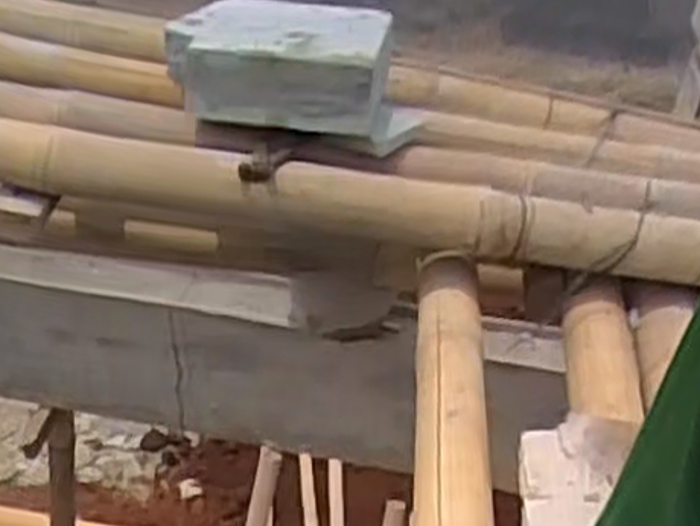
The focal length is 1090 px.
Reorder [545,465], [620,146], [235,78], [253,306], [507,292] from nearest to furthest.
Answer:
[545,465] < [235,78] < [620,146] < [507,292] < [253,306]

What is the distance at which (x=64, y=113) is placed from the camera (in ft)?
3.71

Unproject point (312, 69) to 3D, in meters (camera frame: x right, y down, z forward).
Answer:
(-0.035, -0.183, 1.025)

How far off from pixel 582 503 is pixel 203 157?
1.588 feet

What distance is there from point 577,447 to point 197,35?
54.3 centimetres

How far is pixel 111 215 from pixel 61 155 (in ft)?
0.61

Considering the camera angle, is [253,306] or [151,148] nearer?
[151,148]

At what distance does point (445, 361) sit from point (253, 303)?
92.2 centimetres

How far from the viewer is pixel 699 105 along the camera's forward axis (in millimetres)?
2157

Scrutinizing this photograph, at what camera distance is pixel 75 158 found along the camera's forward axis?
107.7 cm

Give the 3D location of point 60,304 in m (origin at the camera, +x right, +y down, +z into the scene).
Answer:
(-0.510, 0.074, 1.900)

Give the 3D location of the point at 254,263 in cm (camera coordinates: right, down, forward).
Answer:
(-11.7, 0.1, 133.8)

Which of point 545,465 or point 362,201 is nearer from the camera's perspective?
point 545,465

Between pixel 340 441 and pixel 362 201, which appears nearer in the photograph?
pixel 362 201

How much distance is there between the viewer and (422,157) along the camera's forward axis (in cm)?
110.8

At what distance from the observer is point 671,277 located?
1113 mm

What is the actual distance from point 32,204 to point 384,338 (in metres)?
0.94

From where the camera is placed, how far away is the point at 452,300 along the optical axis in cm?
110.6

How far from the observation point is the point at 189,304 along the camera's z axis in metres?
1.92

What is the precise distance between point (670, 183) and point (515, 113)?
0.628 feet

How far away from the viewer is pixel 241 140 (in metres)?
1.09

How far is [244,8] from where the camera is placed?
111.4cm

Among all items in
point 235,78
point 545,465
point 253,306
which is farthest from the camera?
point 253,306
